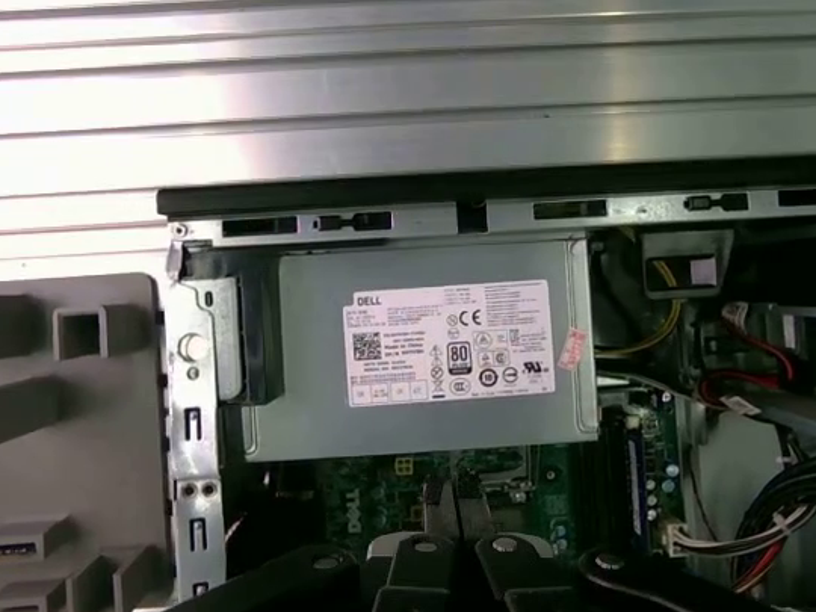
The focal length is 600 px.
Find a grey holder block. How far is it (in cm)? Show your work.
Location: (106, 331)
Edges: (54, 335), (149, 328)
Apparent size = √((149 - 54)² + (335 - 328)²) = 95 px
Physical size ≈ 5.4 cm
Distance = focal length × physical size / apparent size = 600 × 5.4 / 95 = 34.1 cm
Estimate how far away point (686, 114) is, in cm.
39.1
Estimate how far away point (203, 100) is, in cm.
38.4
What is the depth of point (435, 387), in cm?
22.4
